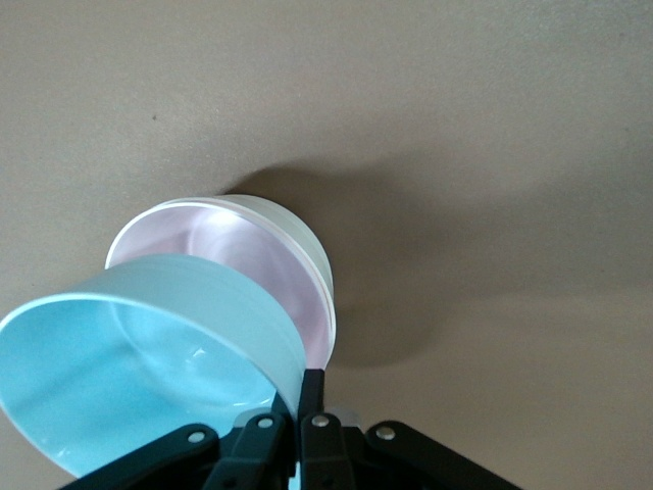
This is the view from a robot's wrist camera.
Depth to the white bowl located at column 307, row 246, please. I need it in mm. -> 197 mm.
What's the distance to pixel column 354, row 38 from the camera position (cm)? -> 17.2 cm.
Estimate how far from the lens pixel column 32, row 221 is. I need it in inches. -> 10.3 in.
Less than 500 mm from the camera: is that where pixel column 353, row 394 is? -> Yes.
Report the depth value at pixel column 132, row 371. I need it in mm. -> 180 mm.
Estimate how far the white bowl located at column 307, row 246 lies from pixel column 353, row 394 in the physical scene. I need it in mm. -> 115 mm.
